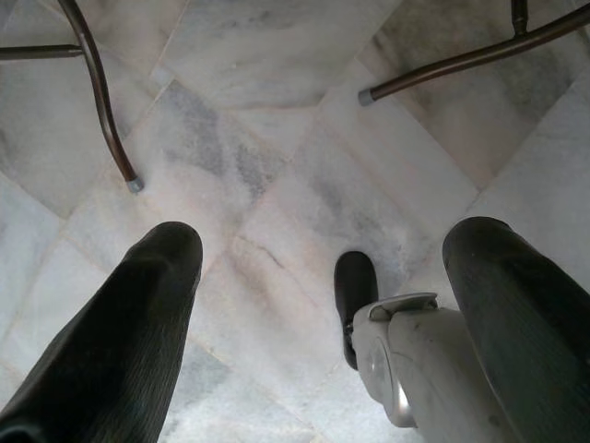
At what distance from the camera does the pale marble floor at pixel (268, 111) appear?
Approx. 63.2 centimetres
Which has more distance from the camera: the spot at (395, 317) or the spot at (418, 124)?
The spot at (418, 124)
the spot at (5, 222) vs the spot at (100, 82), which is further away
The spot at (5, 222)
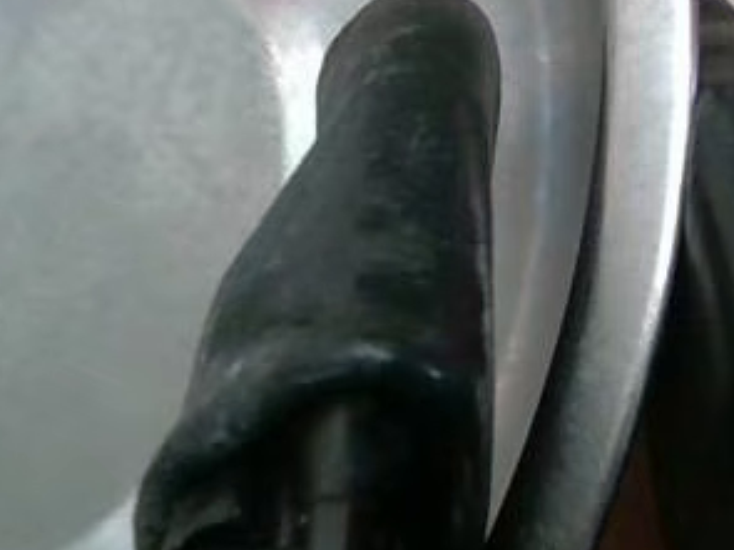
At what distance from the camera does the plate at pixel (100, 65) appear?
Approx. 14.5 centimetres
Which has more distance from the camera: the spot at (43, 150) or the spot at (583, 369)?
The spot at (43, 150)
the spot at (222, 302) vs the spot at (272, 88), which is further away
The spot at (272, 88)
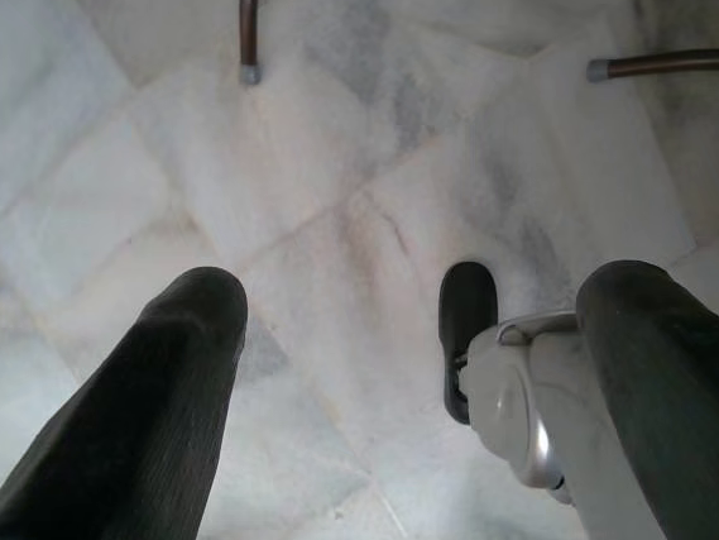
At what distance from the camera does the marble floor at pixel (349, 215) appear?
Approx. 62.1 centimetres
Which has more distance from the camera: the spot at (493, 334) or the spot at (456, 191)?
The spot at (456, 191)
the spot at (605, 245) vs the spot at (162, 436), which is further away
The spot at (605, 245)
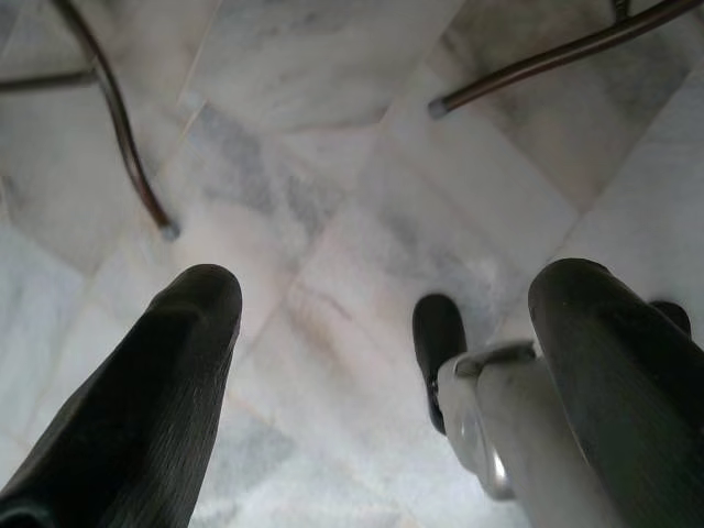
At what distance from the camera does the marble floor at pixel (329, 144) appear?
Approx. 62.9 centimetres
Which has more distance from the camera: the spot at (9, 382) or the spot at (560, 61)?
The spot at (9, 382)
